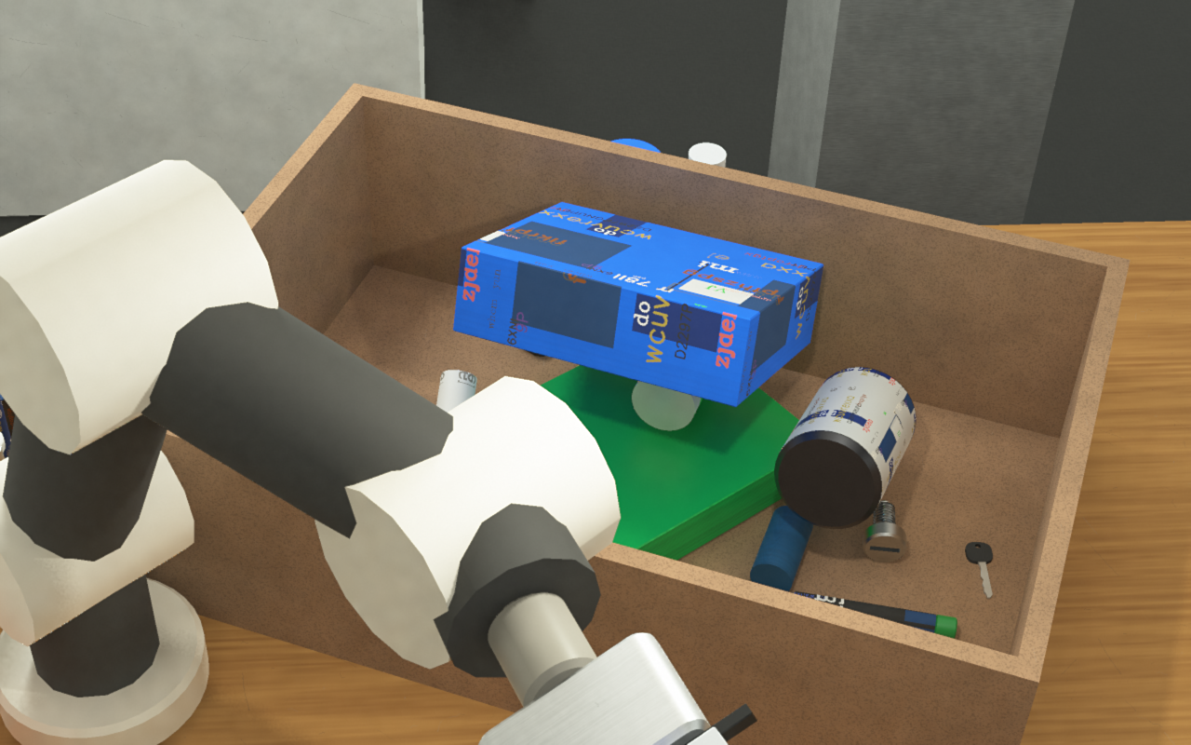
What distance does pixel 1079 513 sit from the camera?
1.315m

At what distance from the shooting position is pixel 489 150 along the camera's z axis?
1.382 metres

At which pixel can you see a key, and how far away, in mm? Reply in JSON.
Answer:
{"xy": [982, 561], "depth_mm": 1269}

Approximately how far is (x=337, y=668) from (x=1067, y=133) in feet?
7.096

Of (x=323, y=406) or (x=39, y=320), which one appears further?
(x=323, y=406)

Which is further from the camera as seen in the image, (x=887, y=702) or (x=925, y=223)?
(x=925, y=223)

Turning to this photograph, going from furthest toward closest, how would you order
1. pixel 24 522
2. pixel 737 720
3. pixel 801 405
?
1. pixel 801 405
2. pixel 24 522
3. pixel 737 720

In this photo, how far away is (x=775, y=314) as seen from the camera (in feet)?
3.902

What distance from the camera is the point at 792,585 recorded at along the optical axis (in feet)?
4.104

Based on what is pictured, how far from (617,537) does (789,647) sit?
0.218m

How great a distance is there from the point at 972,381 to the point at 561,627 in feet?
2.084

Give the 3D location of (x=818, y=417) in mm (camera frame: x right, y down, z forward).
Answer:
(150, 30, 1206)

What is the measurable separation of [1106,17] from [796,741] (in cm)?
253.6

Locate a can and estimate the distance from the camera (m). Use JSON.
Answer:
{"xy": [846, 448], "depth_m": 1.179}

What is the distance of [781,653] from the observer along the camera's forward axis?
1.039 metres

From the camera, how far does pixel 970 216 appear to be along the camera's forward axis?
8.164ft

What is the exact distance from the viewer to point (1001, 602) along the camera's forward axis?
1.245m

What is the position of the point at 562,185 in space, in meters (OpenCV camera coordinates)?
(-0.025, -0.143, 1.379)

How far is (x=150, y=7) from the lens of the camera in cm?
254.8
